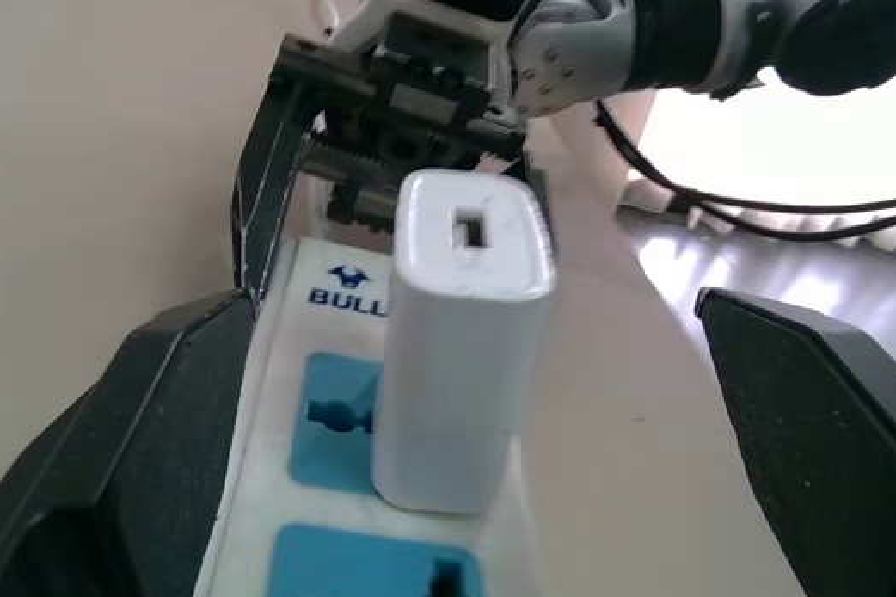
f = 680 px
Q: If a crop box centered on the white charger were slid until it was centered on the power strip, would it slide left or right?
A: Left.
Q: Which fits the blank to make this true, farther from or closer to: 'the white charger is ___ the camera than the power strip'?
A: Closer to.
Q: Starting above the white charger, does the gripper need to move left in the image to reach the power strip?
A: Yes.
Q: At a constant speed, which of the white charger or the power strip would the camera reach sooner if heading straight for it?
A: The white charger.
